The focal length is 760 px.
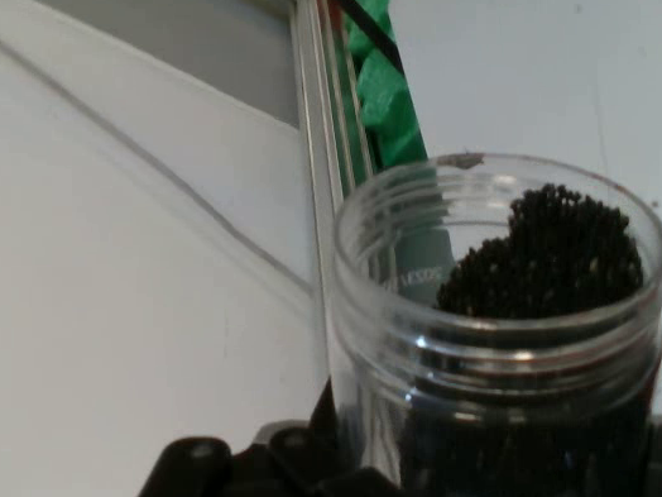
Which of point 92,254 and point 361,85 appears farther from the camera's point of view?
point 361,85

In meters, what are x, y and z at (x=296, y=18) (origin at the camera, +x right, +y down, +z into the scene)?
(-0.049, -0.320, 1.076)

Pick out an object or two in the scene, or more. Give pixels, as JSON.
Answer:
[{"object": "jar", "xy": [498, 342]}]

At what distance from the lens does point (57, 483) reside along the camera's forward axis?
506 millimetres

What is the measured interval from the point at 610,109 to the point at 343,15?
24.12 inches

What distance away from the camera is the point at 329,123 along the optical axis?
2.834ft

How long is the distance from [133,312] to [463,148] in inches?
11.78

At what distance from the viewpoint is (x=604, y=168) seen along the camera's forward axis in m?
0.471

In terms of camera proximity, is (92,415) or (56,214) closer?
(92,415)

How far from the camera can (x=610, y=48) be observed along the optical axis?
19.80 inches

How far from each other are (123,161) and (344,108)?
0.925 feet

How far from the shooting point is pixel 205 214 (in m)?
0.757

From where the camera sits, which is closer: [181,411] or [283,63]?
[181,411]

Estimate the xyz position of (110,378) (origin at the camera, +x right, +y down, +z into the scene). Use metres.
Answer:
(-0.168, 0.100, 0.580)

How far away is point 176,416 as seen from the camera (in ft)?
1.952

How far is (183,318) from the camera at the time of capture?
66.1 centimetres

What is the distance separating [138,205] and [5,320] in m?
0.188

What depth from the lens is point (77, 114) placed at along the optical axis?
0.737 meters
